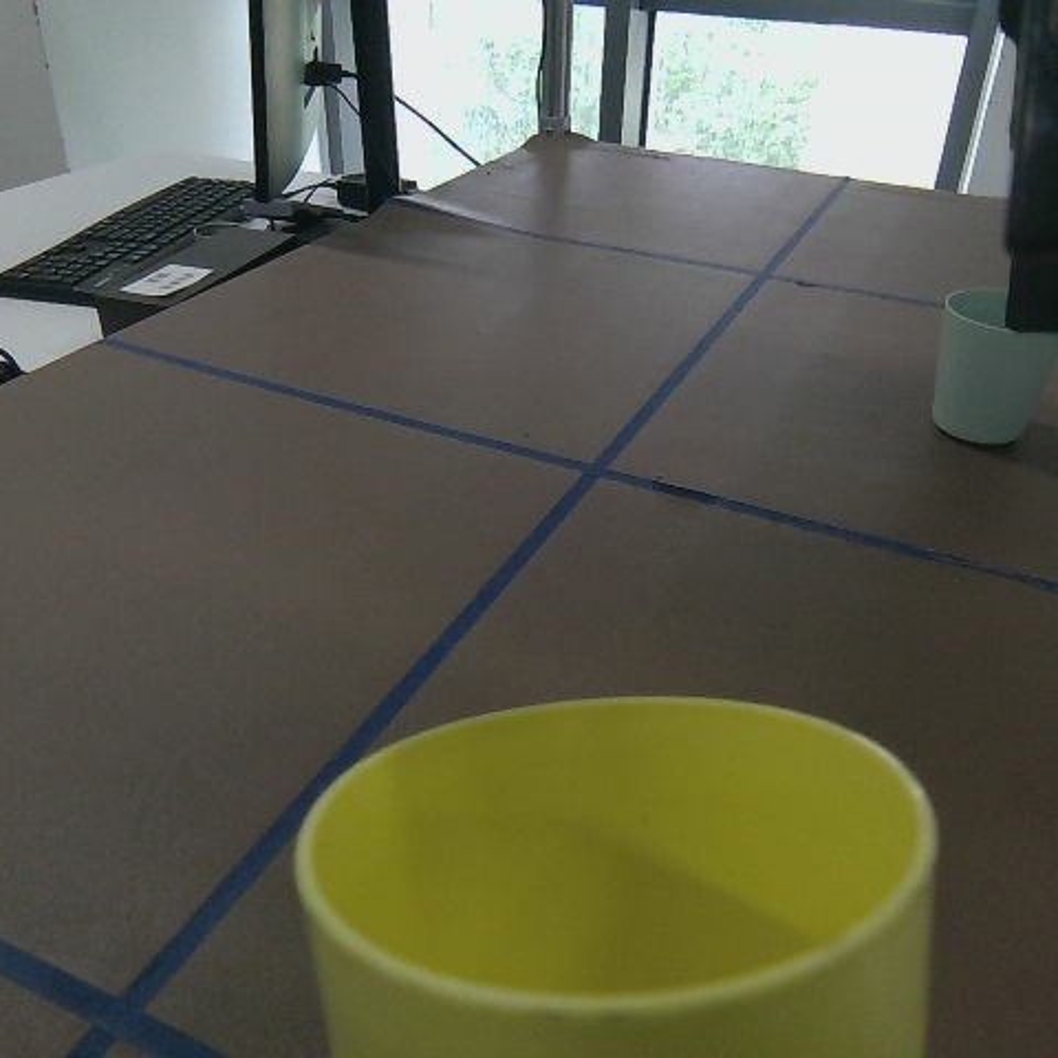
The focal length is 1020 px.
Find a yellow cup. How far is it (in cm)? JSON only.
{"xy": [607, 876], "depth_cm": 15.8}
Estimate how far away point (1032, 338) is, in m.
0.62
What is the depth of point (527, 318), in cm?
82.2
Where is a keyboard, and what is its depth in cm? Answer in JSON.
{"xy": [109, 252], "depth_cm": 111.5}
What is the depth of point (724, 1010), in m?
0.08
